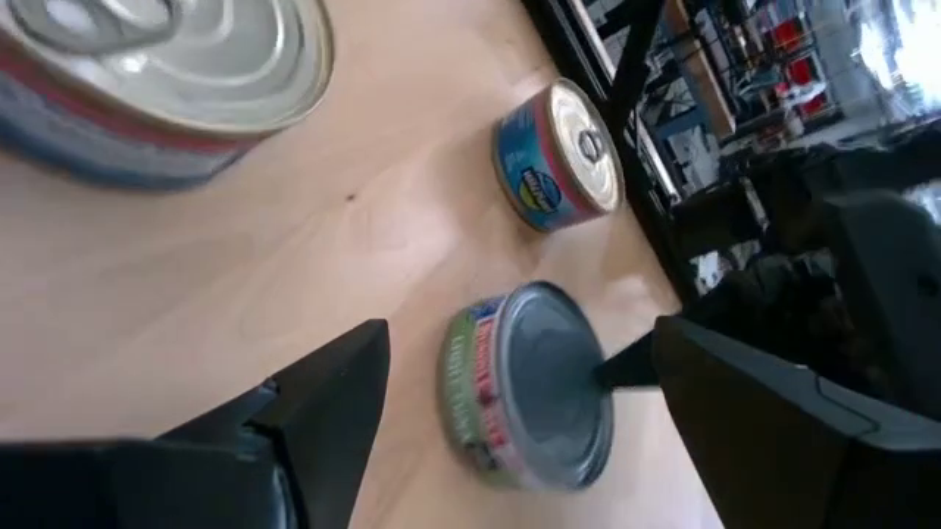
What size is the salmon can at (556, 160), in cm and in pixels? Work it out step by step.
True size ≈ 7.6 cm
Opposite edges: (524, 104), (589, 219)
Size in pixels = √((589 − 524)² + (219 − 104)²) = 132 px
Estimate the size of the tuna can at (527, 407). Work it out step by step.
True size ≈ 8.4 cm
Opposite edges: (527, 285), (527, 488)
Size in pixels = 488 − 285 = 203 px
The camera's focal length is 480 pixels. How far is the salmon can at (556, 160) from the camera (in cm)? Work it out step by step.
Distance = focal length × true size / size in pixels = 480 × 7.6 / 132 = 27.6 cm
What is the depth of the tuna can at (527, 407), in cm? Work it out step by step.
Distance = focal length × true size / size in pixels = 480 × 8.4 / 203 = 19.9 cm
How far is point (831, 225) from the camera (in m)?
0.14
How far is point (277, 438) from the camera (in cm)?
6.1
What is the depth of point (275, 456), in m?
0.06
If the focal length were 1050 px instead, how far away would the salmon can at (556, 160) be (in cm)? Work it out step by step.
Distance = focal length × true size / size in pixels = 1050 × 7.6 / 132 = 60.5 cm
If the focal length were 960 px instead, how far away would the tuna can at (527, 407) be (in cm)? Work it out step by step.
Distance = focal length × true size / size in pixels = 960 × 8.4 / 203 = 39.7 cm
